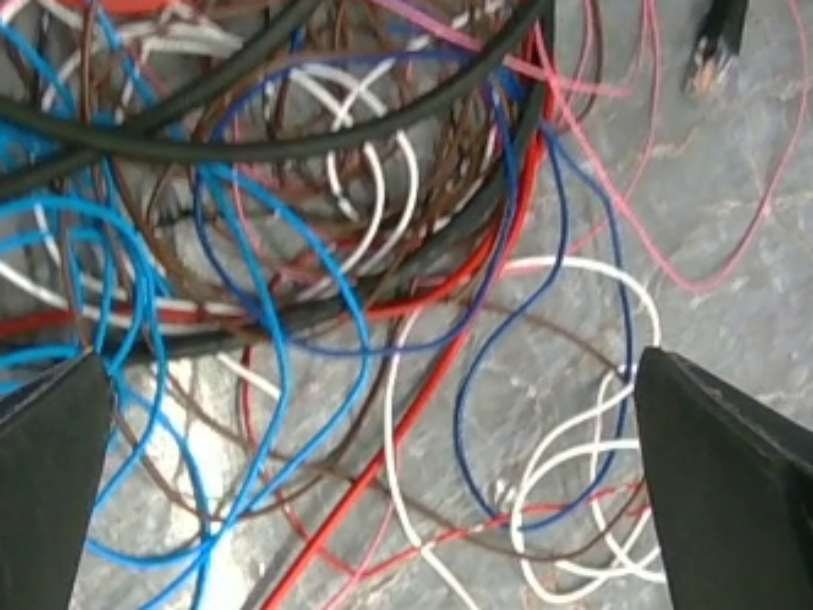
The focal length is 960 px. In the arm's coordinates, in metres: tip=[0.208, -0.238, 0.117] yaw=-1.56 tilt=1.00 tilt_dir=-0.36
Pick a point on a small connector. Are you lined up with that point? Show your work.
Small connector: at (718, 42)
Where the gripper would land if lowered straight down: (180, 346)
Gap right in the image ≈ 0.187 m
Gap up in the image ≈ 0.097 m
Image right, in the arm's axes = (cos(yaw), sin(yaw)) = (cos(-1.56), sin(-1.56)) = (0.011, -1.000)
Image up, in the arm's axes = (-sin(yaw), cos(yaw)) = (1.000, 0.011)
Move = gap right * image right + gap up * image up = 0.187 * (0.011, -1.000) + 0.097 * (1.000, 0.011) = (0.099, -0.186) m
Goal = tip + move = (0.208, -0.238) + (0.099, -0.186) = (0.307, -0.424) m
Distance to move = sqrt(0.099^2 + (-0.186)^2) = 0.211 m
Lined up (within 0.02 m)? 0.211 >= 0.02, so no
